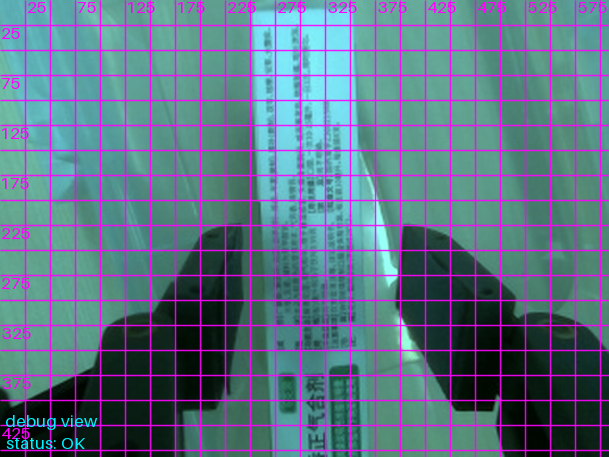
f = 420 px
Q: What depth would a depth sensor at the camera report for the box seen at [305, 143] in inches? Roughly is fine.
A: about 4 inches
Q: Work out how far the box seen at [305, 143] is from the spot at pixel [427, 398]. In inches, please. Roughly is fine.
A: about 7 inches
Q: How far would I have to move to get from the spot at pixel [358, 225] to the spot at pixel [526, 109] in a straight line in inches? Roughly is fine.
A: about 6 inches
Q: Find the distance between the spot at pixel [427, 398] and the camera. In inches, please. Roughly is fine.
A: about 9 inches
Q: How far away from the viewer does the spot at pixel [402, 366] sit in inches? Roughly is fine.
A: about 9 inches
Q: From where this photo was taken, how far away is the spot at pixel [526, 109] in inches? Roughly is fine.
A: about 8 inches
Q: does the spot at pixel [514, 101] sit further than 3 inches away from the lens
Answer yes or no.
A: yes
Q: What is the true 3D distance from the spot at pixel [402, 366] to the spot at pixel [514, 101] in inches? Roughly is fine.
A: about 6 inches
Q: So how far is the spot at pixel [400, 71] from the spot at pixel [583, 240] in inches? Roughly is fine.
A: about 5 inches
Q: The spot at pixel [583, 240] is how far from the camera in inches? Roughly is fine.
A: about 9 inches
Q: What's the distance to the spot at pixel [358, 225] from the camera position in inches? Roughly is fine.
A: about 4 inches
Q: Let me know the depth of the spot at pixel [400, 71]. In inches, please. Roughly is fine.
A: about 8 inches
